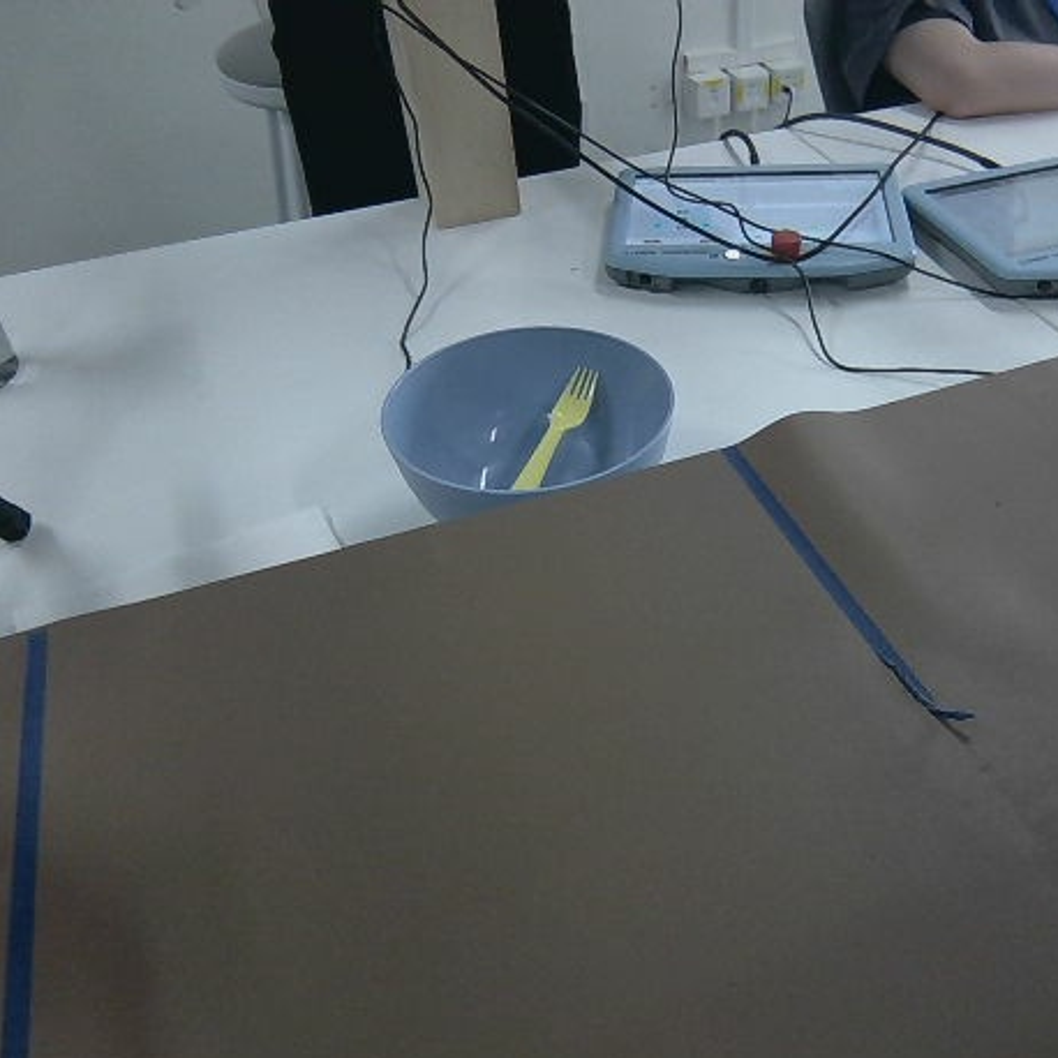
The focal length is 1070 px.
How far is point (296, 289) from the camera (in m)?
1.036
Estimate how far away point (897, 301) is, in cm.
98.8
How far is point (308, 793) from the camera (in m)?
0.482
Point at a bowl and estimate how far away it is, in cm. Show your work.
Position in the image: (465, 414)
Opposite edges: (388, 447), (665, 375)
Span in pixels = √((665 - 388)² + (447 - 375)²) = 286 px
Real span ≈ 19.3 cm
Depth = focal length · real span / span in pixels = 1070 · 19.3 / 286 = 72.2 cm
